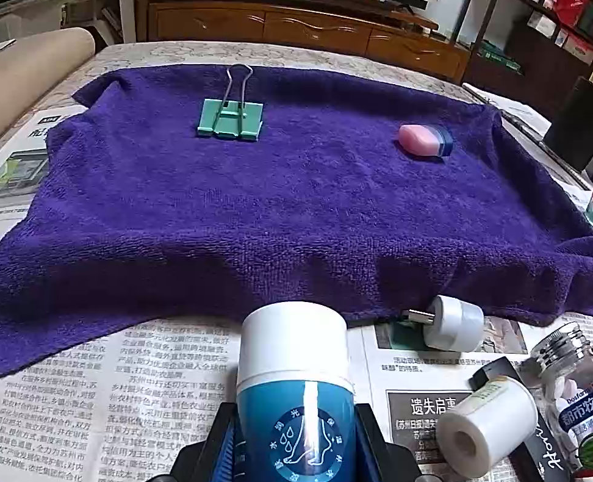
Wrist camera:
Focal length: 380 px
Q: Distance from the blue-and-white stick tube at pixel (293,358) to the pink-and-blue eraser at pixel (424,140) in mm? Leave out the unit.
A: 217
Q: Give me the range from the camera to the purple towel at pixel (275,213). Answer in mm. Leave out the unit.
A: 191
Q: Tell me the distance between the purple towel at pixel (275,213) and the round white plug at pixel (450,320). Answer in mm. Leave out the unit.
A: 100
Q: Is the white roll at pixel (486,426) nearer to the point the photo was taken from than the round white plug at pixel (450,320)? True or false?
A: True.
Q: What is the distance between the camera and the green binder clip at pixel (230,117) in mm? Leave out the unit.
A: 239
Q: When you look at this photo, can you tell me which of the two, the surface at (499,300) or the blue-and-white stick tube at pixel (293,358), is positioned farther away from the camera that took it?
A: surface at (499,300)
